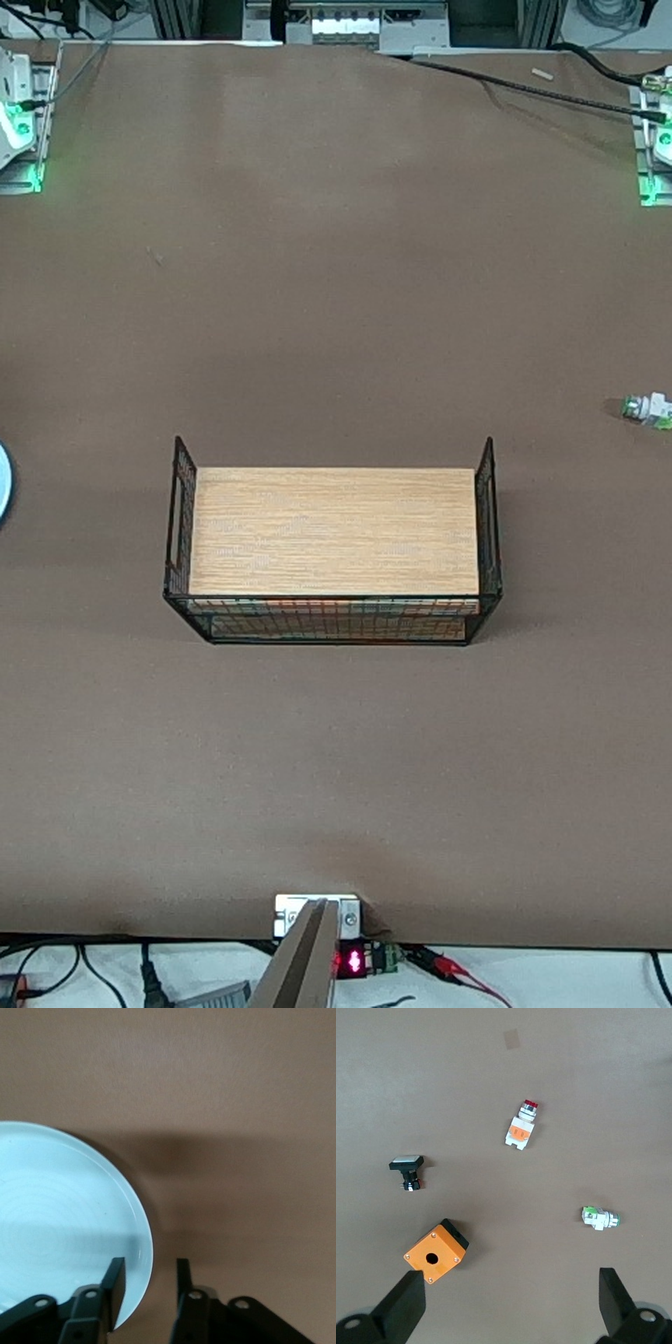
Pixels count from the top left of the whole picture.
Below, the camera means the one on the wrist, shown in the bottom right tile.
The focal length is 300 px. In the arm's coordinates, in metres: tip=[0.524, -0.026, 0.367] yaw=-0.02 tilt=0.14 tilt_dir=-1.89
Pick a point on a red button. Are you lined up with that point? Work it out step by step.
Red button: at (521, 1126)
Where the gripper would land: (534, 1153)
Gap right in the image ~ -0.020 m
Gap up in the image ~ 0.050 m
Image right, in the arm's axes = (cos(yaw), sin(yaw)) = (cos(-0.02), sin(-0.02)) = (1.000, -0.020)
Image up, in the arm's axes = (-sin(yaw), cos(yaw)) = (0.020, 1.000)
Move = gap right * image right + gap up * image up = -0.020 * (1.000, -0.020) + 0.050 * (0.020, 1.000) = (-0.019, 0.050) m
Goal = tip + move = (0.524, -0.026) + (-0.019, 0.050) = (0.505, 0.024) m
Distance to move = sqrt((-0.019)**2 + 0.050**2) = 0.053 m
Lined up (within 0.02 m)? 0.053 >= 0.02, so no
